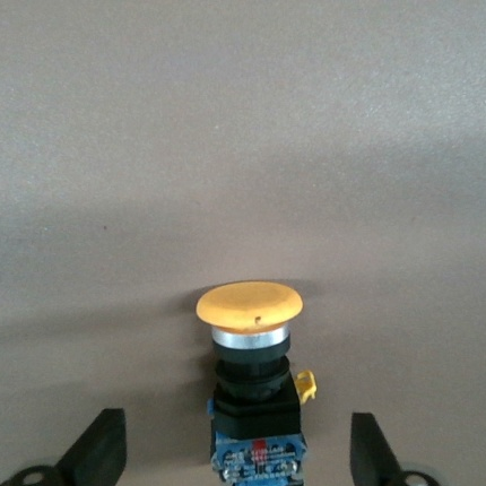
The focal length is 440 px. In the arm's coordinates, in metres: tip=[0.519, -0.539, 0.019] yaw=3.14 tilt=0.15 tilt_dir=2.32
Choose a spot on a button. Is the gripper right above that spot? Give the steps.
Button: pixel (251, 373)
Where the gripper would land: (238, 441)
Offset right in the image ~ 0.005 m
Offset up in the image ~ 0.027 m
Image right, in the arm's axes = (cos(yaw), sin(yaw)) = (cos(3.14), sin(3.14)) = (-1.000, 0.002)
Image up, in the arm's axes = (-sin(yaw), cos(yaw)) = (-0.002, -1.000)
Move = offset right * image right + offset up * image up = 0.005 * (-1.000, 0.002) + 0.027 * (-0.002, -1.000) = (-0.005, -0.027) m
New position = tip + move = (0.519, -0.539) + (-0.005, -0.027) = (0.514, -0.566) m
Distance to move = sqrt((-0.005)**2 + (-0.027)**2) = 0.027 m
Lined up (within 0.02 m)? 0.027 >= 0.02, so no
